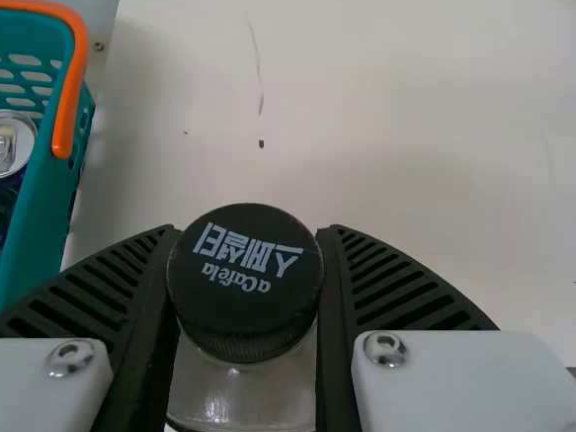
Estimate the true distance between the spot at (523, 285) and the spot at (196, 264). Give it in cm. Answer: 26.5 cm
depth from camera for the black cap at (244, 278)
Give it in cm. Answer: 9.4 cm
Would you say the spot at (346, 170) sits under 70 cm away from the camera? Answer: yes
Check whether the spot at (109, 190) lies at a greater depth than the spot at (34, 329). Answer: yes
